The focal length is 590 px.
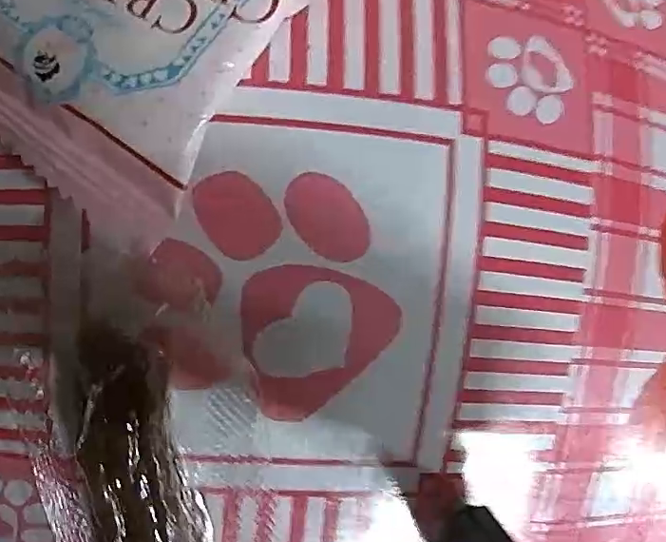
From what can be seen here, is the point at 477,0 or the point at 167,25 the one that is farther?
the point at 477,0

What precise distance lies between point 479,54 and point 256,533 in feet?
0.36

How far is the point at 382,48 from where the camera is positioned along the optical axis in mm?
108

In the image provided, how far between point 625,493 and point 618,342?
0.04 m

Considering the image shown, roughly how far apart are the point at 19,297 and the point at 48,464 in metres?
0.03

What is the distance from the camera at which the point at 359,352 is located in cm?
11.3

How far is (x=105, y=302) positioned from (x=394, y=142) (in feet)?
0.20

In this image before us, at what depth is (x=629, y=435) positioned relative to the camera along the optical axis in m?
0.13

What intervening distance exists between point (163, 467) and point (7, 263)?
50 mm

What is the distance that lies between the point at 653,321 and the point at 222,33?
11.3 cm

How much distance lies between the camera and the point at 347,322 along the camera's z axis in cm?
11.2

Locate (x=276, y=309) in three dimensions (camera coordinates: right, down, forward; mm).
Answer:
(-10, 7, 108)

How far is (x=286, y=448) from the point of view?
0.11 m

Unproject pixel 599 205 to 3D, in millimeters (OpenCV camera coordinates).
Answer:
(60, -16, 121)

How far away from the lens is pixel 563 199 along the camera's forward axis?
0.12 m

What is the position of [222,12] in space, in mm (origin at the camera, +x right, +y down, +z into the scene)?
(-16, -43, 90)

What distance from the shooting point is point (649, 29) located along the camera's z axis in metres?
0.12

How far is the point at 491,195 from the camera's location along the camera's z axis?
115 millimetres

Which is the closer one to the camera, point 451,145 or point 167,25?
point 167,25

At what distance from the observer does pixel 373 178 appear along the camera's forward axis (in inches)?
4.34

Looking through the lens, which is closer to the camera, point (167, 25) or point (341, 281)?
point (167, 25)
